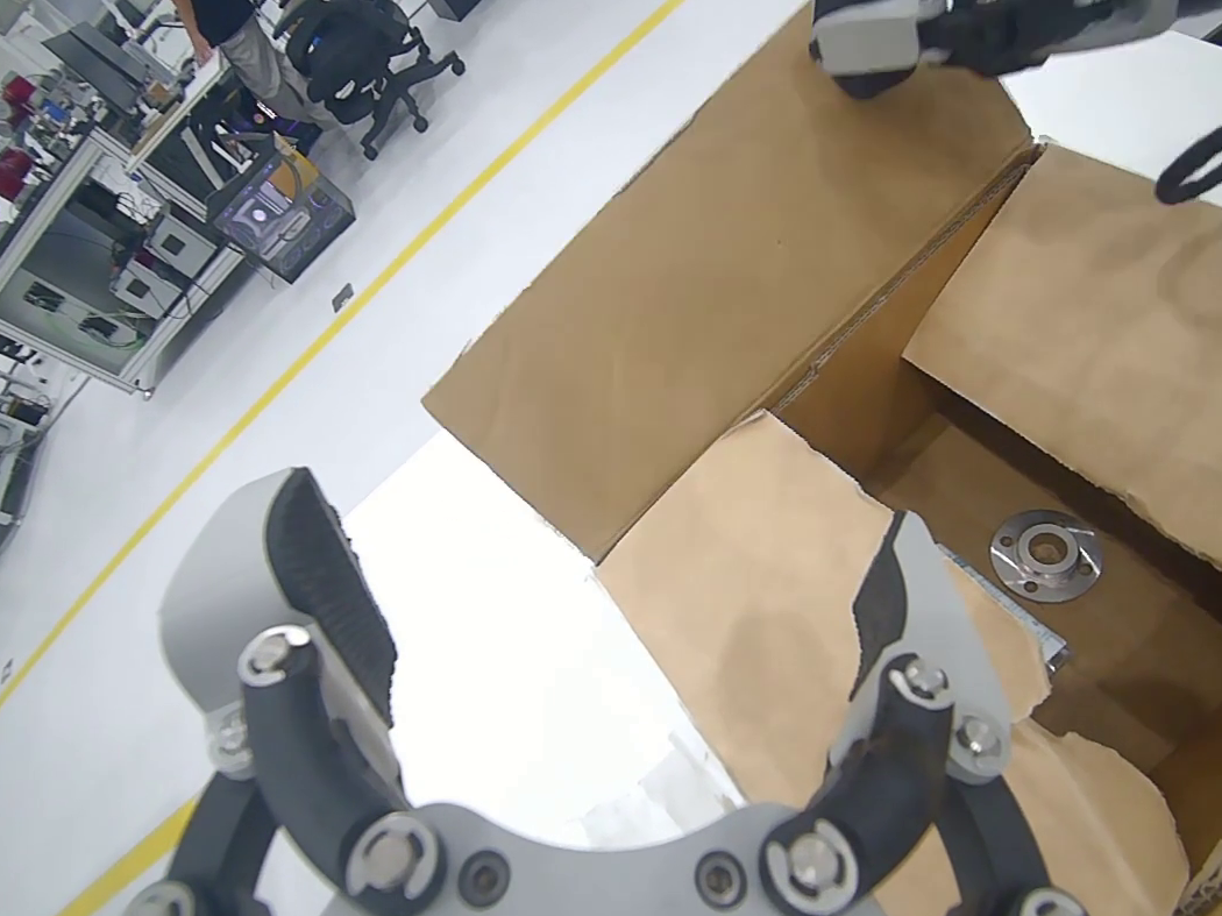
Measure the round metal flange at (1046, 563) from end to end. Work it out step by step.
Physical size ≈ 5.5 cm
Opposite edges: (1046, 510), (1046, 604)
Size in the image = 604 - 510 = 94 px
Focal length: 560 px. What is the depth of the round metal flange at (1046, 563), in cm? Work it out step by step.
Depth = focal length · physical size / size in the image = 560 · 5.5 / 94 = 32.8 cm
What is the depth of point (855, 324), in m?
0.27
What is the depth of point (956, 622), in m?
0.09
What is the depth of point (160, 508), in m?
2.41
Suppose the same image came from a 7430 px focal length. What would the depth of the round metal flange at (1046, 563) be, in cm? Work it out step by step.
Depth = focal length · physical size / size in the image = 7430 · 5.5 / 94 = 434.7 cm
